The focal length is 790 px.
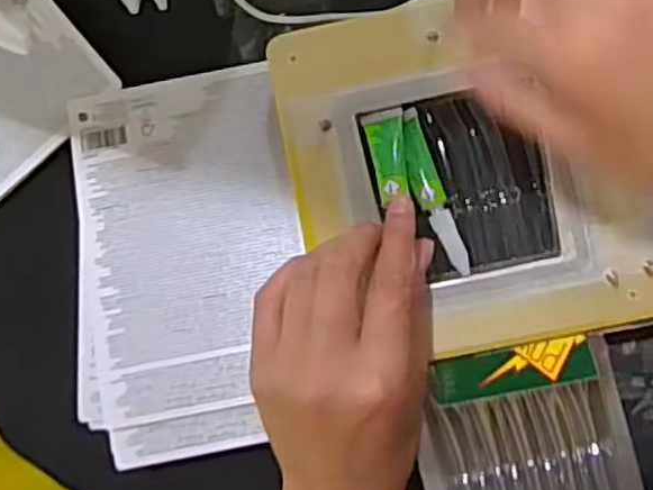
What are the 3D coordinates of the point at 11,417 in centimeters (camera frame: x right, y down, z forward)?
(-16.5, 8.9, 46.2)

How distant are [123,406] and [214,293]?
0.069 m

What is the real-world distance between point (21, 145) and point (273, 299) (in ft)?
0.608

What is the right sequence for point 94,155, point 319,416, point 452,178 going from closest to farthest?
1. point 319,416
2. point 452,178
3. point 94,155

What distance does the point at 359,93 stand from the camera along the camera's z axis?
374 mm

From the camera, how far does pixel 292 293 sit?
33.3 cm

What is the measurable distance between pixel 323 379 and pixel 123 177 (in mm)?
170

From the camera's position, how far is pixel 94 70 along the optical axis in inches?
16.79

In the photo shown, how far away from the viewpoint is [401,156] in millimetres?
367

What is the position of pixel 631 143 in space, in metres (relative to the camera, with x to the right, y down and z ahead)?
(0.107, -0.035, 0.262)

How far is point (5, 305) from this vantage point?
453mm

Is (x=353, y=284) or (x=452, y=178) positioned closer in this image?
(x=353, y=284)

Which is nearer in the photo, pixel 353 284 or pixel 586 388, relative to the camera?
pixel 353 284

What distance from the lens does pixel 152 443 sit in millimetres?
416

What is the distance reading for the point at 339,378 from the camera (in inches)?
12.38

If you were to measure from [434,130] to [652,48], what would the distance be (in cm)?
14.2

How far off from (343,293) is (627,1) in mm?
156

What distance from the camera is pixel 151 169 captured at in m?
0.418

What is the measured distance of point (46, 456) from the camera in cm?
45.7

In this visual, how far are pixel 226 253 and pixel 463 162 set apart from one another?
5.03 inches

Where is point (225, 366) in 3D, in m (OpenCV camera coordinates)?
(-0.048, 0.058, 0.408)

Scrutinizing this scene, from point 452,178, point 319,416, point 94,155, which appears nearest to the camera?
point 319,416
